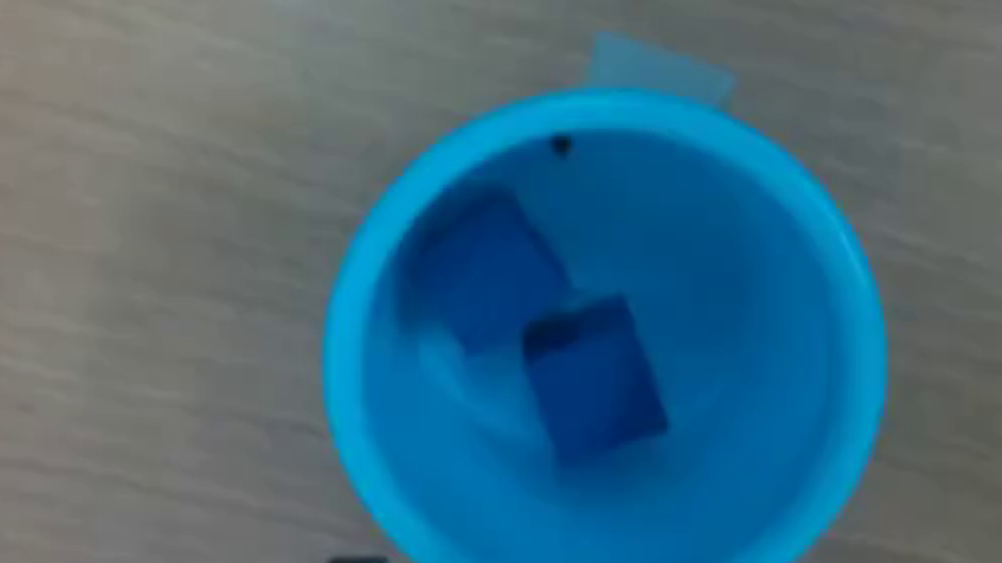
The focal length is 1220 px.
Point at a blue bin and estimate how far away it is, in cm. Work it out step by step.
Position in the image: (367, 341)
Edges: (394, 544), (812, 179)
Apparent size = √((812 − 394)² + (544 − 179)²) = 555 px
True size ≈ 9.9 cm
Distance = focal length × true size / apparent size = 1220 × 9.9 / 555 = 21.8 cm
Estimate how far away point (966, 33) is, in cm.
28.0
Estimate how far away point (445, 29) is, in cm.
28.4
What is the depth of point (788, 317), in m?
0.252
